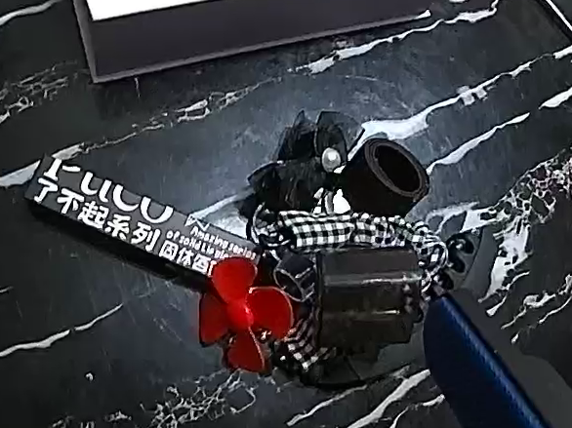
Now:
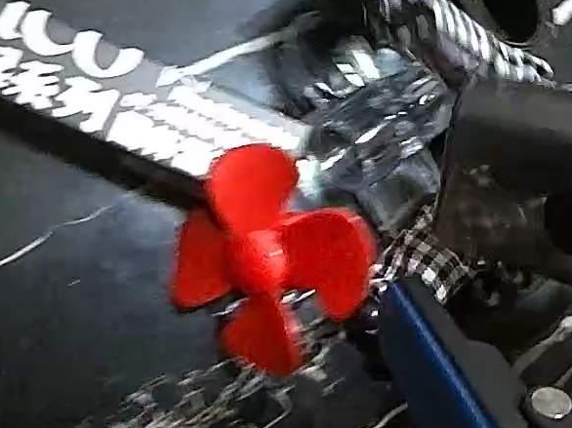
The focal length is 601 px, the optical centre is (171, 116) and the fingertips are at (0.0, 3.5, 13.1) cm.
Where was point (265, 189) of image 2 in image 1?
[241, 281]
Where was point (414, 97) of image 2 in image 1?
[312, 246]
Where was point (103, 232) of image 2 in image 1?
[155, 301]
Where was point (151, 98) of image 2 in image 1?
[178, 233]
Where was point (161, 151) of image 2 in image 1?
[185, 261]
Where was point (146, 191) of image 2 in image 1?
[178, 280]
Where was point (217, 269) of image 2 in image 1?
[219, 321]
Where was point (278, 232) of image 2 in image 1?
[249, 303]
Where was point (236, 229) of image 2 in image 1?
[227, 301]
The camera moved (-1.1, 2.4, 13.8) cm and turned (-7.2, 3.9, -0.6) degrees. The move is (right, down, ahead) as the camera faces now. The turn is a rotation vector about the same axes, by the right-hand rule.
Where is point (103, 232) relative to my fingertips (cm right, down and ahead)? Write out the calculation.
Same point in image 1: (155, 301)
Lens distortion: too large to triangulate
Depth by eye ≈ 15.5 cm
Right of the camera = (x - centre x) · depth / focal length = (103 - 171) · 15.5 / 601 = -1.8 cm
Down from the camera = (y - centre y) · depth / focal length = (232 - 116) · 15.5 / 601 = 3.0 cm
Offset = (right, down, depth) - fingertips = (-1.8, 3.0, 15.5) - (0.0, 3.5, 13.1) = (-1.8, -0.5, 2.4) cm
If I closed now, would that point be between the fingertips? no
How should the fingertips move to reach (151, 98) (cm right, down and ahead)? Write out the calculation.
Same point in image 1: (178, 233)
Lens distortion: small
With the camera's turn undone = (178, 233) rotated by (7.2, -3.9, 0.6) degrees = (136, 156)
Parallax in y = 156 - 98 = 58 px
Pixels from centre = 156 - 116 = 40 px
Depth = (focal length · move down - pixels from centre · move ahead) / parallax = (601 · 2.4 - 40 · 13.8) / 58 = (1442.4 - 552) / 58 = 890.4 / 58 = 15.4 cm
Right of the camera = (x - centre x) · depth / focal length = (151 - 171) · 15.4 / 601 = -0.5 cm
Down from the camera = (y - centre y) · depth / focal length = (98 - 116) · 15.4 / 601 = -0.5 cm
Offset = (right, down, depth) - fingertips = (-0.5, -0.5, 15.4) - (0.0, 3.5, 13.1) = (-0.5, -4.0, 2.3) cm
If I closed now, would that point be between the fingertips? no
